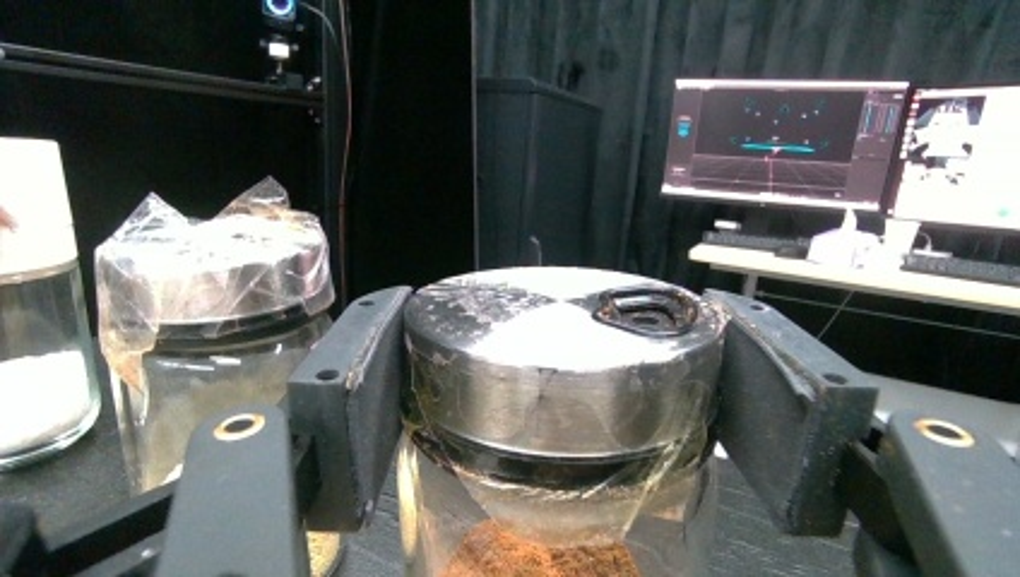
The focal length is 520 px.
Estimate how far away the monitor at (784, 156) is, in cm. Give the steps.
Actual size ≈ 35.1 cm
Endpoints: (781, 204), (789, 79)
Size in pixels = √((789 - 781)² + (204 - 79)²) = 125 px
Distance from the camera = focal length · actual size / size in pixels = 520 · 35.1 / 125 = 146.0 cm
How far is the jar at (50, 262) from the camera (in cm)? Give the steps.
Actual size ≈ 12.7 cm
Endpoints: (50, 143), (50, 453)
Size in pixels = 453 - 143 = 310 px
Distance from the camera = focal length · actual size / size in pixels = 520 · 12.7 / 310 = 21.3 cm
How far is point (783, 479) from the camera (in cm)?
7.1
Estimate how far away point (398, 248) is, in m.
1.456
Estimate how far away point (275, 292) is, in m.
0.131
